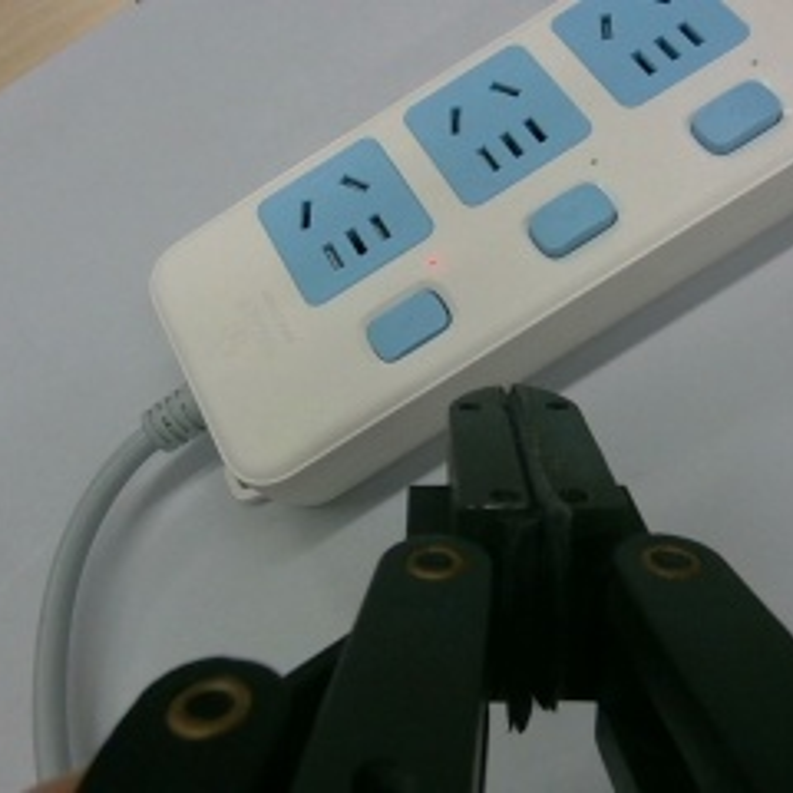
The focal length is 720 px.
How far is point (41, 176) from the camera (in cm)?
23.6
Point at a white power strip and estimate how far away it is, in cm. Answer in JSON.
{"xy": [527, 213], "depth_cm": 15.8}
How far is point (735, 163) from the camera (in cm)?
15.2
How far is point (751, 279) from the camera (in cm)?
17.4
